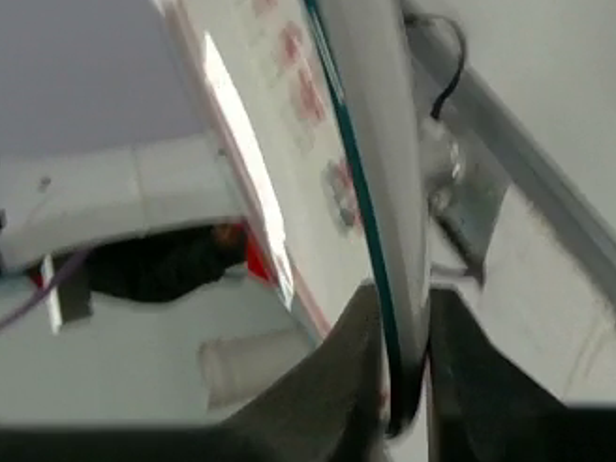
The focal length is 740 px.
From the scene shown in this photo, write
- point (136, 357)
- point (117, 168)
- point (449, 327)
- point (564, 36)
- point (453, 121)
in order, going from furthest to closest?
point (136, 357) > point (453, 121) > point (117, 168) > point (564, 36) > point (449, 327)

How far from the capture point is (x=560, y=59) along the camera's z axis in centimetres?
46.4

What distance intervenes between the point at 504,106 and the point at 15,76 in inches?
20.28

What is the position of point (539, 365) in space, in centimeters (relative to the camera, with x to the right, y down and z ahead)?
(17.7, 10.2, 55.2)

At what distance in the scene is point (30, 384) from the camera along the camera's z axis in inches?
72.30

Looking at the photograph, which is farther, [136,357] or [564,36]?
[136,357]

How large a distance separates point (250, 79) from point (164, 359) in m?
1.75

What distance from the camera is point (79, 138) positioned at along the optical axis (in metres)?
0.87

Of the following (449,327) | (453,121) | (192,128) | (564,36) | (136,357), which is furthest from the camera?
(136,357)

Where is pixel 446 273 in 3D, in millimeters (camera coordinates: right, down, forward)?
(128, 39, 677)

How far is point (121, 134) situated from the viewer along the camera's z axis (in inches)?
34.84

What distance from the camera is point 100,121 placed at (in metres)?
0.86

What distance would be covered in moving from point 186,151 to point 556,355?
0.31m

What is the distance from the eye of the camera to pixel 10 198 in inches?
20.63

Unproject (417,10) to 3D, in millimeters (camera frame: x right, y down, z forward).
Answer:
(99, -199, 650)

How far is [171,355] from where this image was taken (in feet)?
6.23

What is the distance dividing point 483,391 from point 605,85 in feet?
1.27

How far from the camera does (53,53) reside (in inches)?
31.05

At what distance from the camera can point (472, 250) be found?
0.62 meters

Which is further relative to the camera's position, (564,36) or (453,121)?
(453,121)

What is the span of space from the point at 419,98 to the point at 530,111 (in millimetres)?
151

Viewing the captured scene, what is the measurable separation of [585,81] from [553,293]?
0.514 feet
